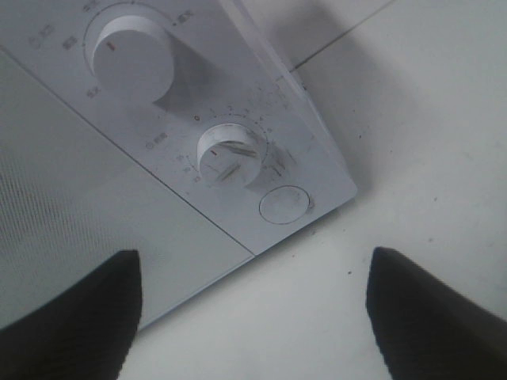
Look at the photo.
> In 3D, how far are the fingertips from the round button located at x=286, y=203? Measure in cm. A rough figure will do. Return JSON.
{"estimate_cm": 15}
